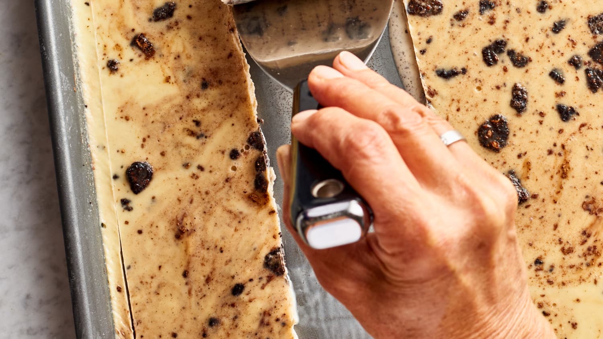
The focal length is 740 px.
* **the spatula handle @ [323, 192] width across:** 28 mm
